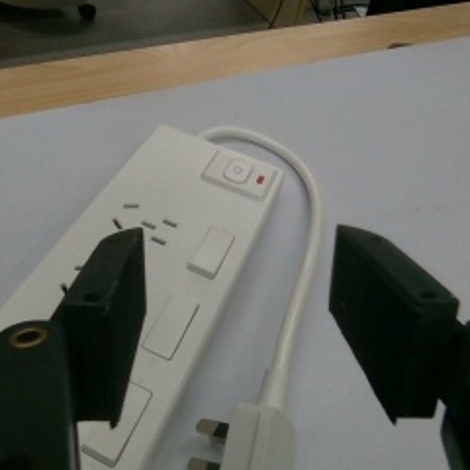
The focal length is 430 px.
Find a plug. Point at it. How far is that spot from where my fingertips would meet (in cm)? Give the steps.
Where the fingertips would meet: at (232, 263), depth ≈ 11.4 cm
Plug: at (257, 437), depth ≈ 15.0 cm
Ahead = object depth - fingertip depth = 15.0 - 11.4 = 3.6 cm
Right of the fingertips ≈ 1.2 cm
Down from the fingertips ≈ 6.4 cm
Total distance = sqrt(ahead^2 + right^2 + down^2) = sqrt(3.6^2 + 1.2^2 + 6.4^2) = 7.4 cm
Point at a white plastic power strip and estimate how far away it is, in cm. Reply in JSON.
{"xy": [190, 190], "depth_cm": 23.7}
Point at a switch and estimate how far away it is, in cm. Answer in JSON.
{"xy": [212, 251], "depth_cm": 21.1}
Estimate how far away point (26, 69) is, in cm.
37.0
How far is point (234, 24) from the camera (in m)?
1.638
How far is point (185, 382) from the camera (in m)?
0.174
